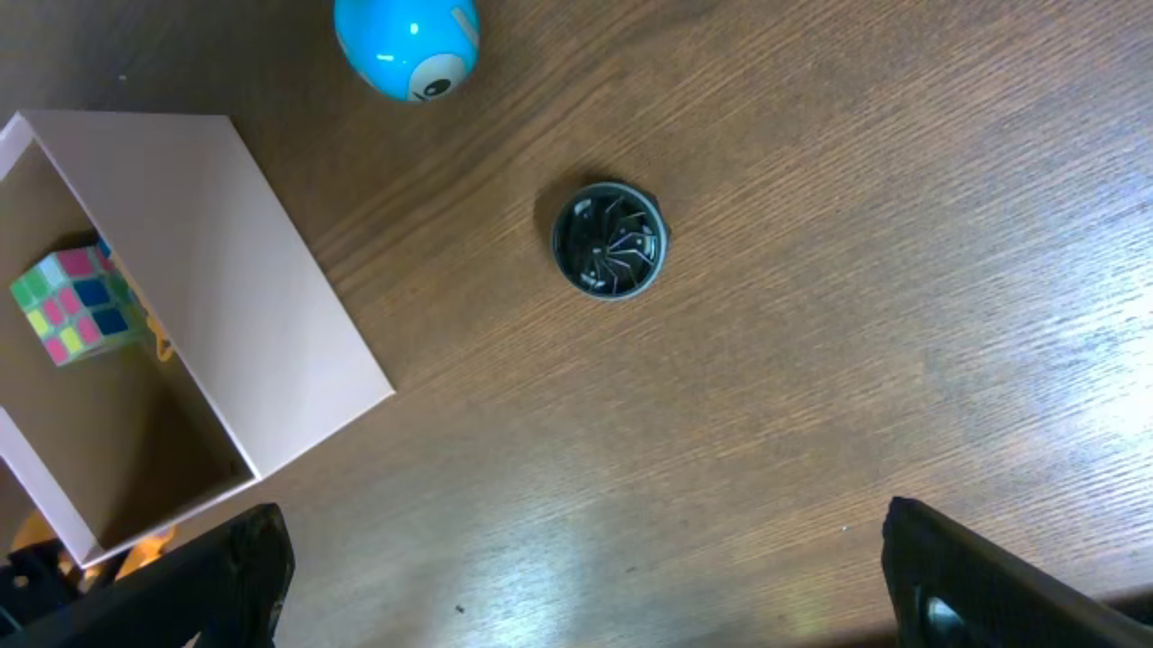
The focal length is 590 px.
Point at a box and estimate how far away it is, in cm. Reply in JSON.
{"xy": [141, 438], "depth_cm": 39.2}
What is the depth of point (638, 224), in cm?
25.2
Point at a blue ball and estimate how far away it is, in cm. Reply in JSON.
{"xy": [409, 38], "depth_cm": 23.1}
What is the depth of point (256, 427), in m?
0.266
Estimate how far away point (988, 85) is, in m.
0.217
